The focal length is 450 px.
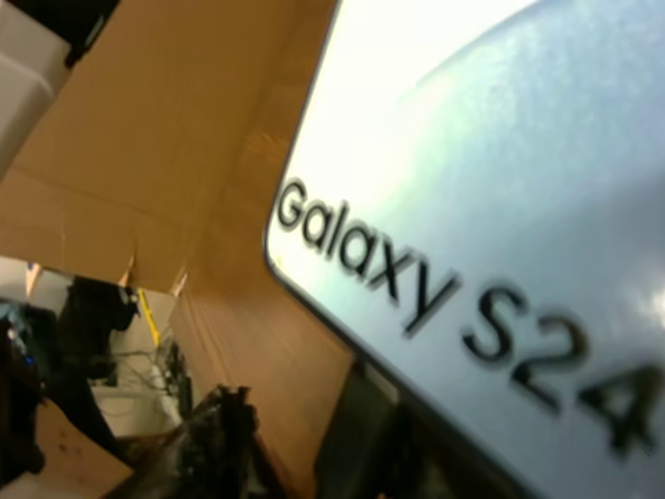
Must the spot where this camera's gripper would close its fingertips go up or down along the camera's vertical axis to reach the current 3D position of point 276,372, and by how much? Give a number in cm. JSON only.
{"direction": "down", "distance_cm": 12.9}

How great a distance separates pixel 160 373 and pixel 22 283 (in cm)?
164.7

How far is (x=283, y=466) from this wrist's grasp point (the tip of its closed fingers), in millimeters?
501

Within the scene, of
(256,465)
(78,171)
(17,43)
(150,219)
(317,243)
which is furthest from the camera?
(150,219)

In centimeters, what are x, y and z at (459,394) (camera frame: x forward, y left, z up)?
(5.0, -1.4, -1.6)

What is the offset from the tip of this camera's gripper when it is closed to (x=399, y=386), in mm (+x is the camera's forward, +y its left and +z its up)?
(-36, -11, 17)

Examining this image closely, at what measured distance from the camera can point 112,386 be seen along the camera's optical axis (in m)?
2.98

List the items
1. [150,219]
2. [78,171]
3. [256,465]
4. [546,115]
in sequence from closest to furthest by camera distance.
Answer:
[546,115], [256,465], [78,171], [150,219]

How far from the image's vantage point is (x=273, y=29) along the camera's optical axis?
0.84 metres

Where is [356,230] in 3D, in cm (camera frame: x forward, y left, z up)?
(6.7, -0.4, 0.3)

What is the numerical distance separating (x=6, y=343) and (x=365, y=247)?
0.28 m

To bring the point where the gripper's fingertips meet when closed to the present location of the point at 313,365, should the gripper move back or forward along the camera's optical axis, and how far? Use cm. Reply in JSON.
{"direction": "forward", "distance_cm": 45.1}

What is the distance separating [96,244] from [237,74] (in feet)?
1.33

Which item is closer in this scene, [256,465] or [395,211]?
[395,211]

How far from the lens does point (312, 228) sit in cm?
7.6

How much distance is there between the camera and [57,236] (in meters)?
0.76

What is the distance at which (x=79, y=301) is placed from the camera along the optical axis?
10.374 feet

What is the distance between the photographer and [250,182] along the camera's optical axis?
810mm

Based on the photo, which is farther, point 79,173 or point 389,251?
point 79,173

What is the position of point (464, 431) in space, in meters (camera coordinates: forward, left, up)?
(0.049, -0.014, -0.020)

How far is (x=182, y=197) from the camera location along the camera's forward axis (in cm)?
85.7

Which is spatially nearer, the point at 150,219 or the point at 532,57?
the point at 532,57

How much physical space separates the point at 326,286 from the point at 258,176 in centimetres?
74.0

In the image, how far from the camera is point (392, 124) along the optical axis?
6.4 cm

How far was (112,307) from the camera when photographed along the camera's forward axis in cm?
330.3

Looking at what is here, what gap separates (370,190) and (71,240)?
0.84m

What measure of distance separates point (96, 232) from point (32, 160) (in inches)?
6.07
